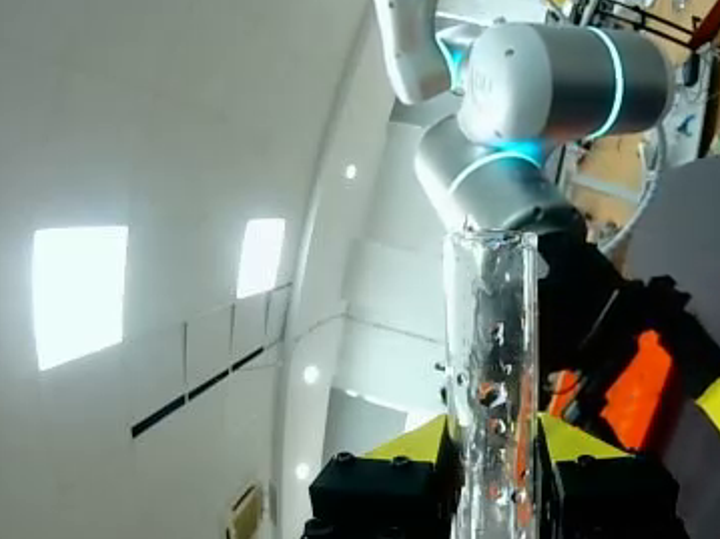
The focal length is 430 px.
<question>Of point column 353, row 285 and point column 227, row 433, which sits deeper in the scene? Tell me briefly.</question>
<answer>Point column 353, row 285 is farther.</answer>
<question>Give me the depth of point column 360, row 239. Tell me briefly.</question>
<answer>Approximately 18 feet.</answer>
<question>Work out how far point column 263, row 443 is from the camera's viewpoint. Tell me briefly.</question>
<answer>Depth: 13 feet.</answer>
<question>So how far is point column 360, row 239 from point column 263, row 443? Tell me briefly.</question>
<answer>I get 9 feet.</answer>
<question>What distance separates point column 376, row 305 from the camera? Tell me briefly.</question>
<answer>Depth: 18 feet.</answer>
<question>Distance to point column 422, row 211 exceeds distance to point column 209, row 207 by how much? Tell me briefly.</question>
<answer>Point column 422, row 211 is farther by 9 feet.</answer>
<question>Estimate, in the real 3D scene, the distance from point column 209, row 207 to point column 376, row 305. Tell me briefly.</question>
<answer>Somewhere around 11 feet.</answer>
